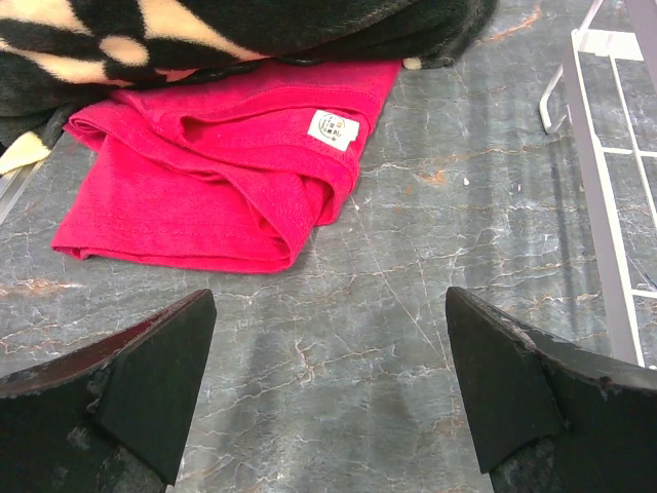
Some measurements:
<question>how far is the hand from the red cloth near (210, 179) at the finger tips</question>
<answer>0.117 metres.</answer>
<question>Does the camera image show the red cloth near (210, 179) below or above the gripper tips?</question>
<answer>Above.</answer>
